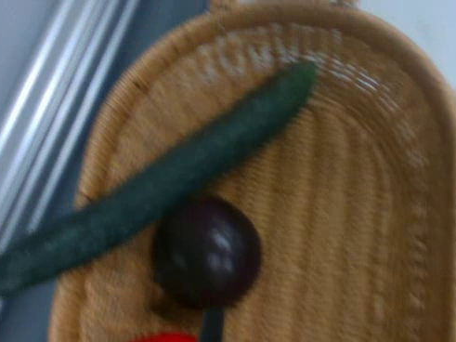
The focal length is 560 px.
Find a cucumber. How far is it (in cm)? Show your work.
Position in the image: (82, 236)
Opposite edges: (128, 180), (154, 220)
Size in pixels = √((154 - 128)² + (220 - 180)²) = 48 px
Physical size ≈ 3.2 cm
Depth = focal length × physical size / size in pixels = 560 × 3.2 / 48 = 37.3 cm
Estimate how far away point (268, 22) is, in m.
0.43
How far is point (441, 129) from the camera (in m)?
0.37
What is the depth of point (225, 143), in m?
0.40
